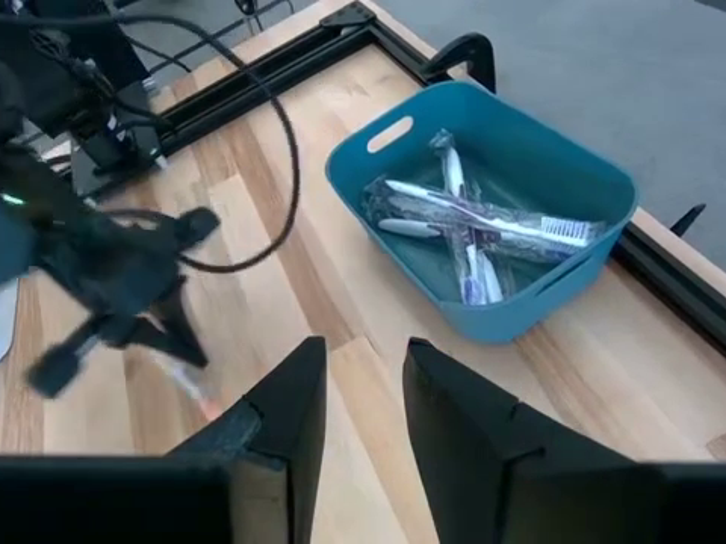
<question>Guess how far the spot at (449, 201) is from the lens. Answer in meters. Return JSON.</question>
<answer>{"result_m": 0.398}</answer>
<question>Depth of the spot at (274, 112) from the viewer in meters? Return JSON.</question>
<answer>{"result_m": 0.609}</answer>
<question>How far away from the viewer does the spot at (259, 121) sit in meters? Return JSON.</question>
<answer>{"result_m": 0.605}</answer>
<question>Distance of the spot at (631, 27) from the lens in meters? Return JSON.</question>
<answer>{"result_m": 1.820}</answer>
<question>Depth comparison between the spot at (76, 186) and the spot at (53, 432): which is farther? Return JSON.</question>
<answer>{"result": "spot at (76, 186)"}</answer>
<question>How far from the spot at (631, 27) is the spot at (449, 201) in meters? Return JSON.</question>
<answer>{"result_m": 1.856}</answer>
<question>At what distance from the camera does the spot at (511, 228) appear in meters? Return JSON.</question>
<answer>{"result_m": 0.368}</answer>
